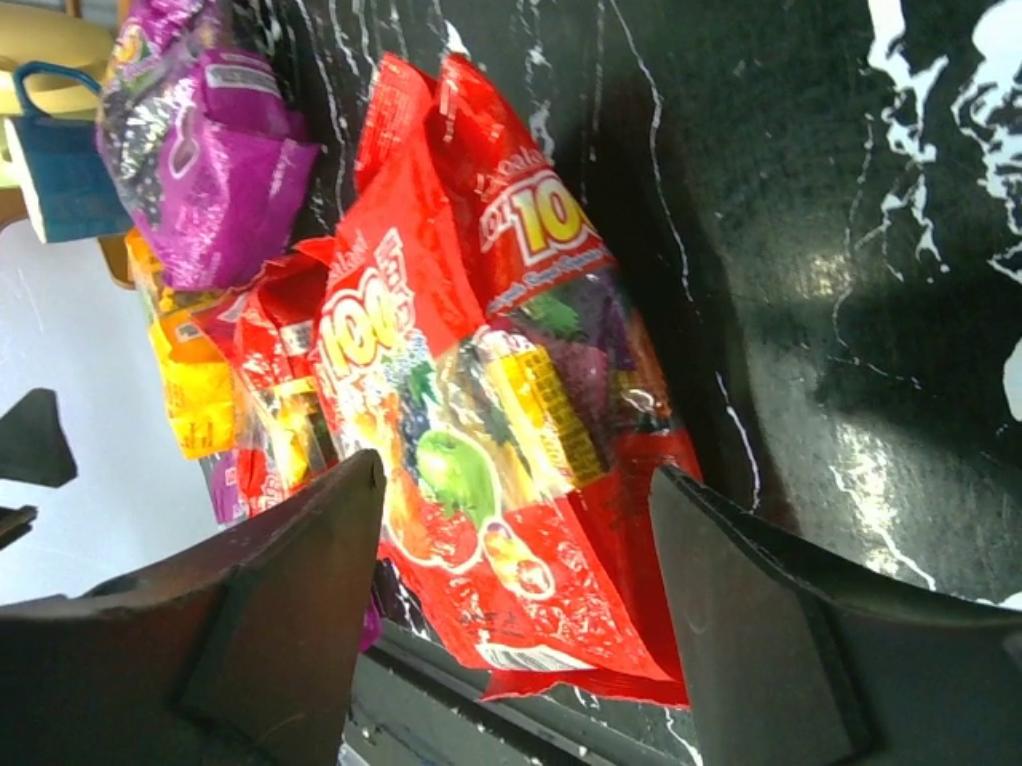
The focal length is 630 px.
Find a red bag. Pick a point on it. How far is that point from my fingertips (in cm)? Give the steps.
Where the fingertips would meet: at (510, 471), depth ≈ 14.9 cm
Red bag: at (484, 351), depth ≈ 16.8 cm
Ahead = object depth - fingertip depth = 16.8 - 14.9 = 1.9 cm
Right of the fingertips ≈ -0.7 cm
Down from the fingertips ≈ -3.0 cm
Total distance = √(ahead² + right² + down²) = √(1.9² + (-0.7)² + (-3.0)²) = 3.6 cm
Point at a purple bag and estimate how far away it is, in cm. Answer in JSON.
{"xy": [208, 158], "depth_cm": 30.5}
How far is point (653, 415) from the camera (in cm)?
17.1
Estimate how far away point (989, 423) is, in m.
0.132
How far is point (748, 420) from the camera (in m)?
0.176
